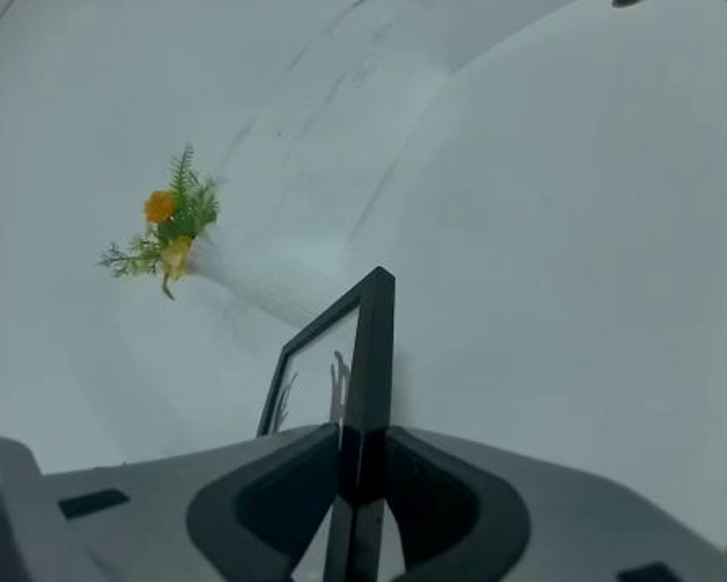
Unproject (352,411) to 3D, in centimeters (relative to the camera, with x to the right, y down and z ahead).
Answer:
(-0.5, 5.6, 10.7)

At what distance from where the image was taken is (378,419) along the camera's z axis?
10.4 cm

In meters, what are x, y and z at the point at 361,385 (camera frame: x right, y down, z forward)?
(-0.001, 0.044, 0.111)

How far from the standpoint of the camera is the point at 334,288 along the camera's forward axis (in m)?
0.336

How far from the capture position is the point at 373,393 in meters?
0.109

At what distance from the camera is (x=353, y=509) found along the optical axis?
8.1 centimetres

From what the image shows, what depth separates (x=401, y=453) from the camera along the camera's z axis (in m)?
0.084

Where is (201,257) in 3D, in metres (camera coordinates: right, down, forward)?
(-0.208, -0.044, 0.282)

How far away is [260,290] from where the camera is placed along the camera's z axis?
0.300m

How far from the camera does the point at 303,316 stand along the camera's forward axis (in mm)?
316

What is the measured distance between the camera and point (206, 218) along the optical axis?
29.4cm

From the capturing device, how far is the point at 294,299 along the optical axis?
1.019 ft
